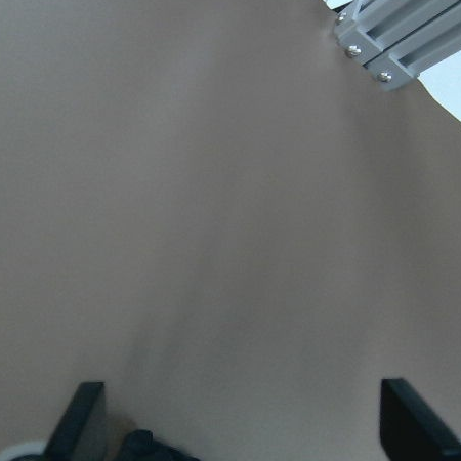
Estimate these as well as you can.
1. Which way is the metal post located at (409,31) from the hand, and how far along each of the hand's axes? No need to be exact.
5 inches to the right, then 6 inches up, then 7 inches forward
